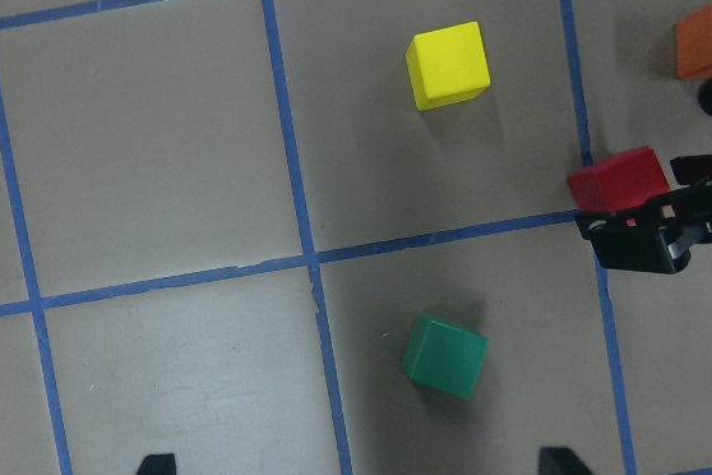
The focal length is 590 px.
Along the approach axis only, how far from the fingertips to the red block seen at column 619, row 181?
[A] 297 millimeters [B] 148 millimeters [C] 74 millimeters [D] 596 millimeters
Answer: A
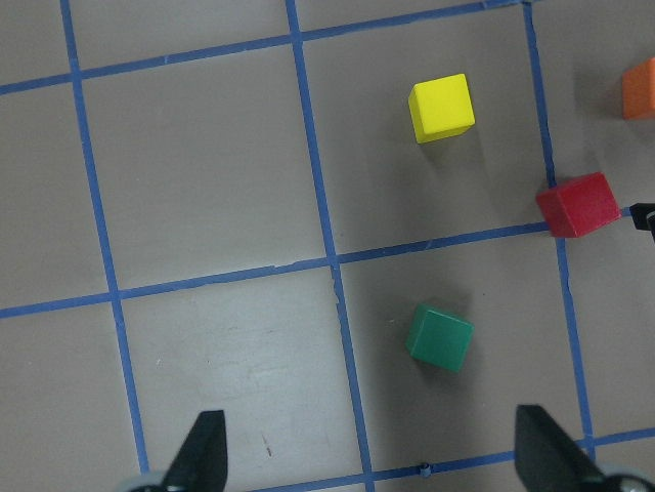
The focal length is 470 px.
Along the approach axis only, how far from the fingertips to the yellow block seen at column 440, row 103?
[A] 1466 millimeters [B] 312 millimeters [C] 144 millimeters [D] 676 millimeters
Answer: B
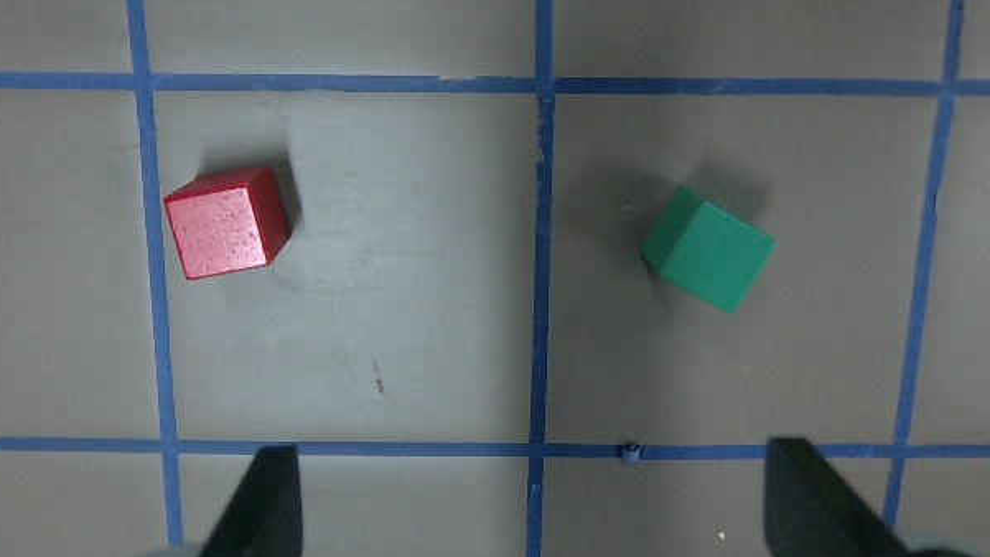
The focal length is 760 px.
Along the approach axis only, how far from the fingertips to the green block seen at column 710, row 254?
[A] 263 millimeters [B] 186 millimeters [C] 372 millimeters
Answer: A
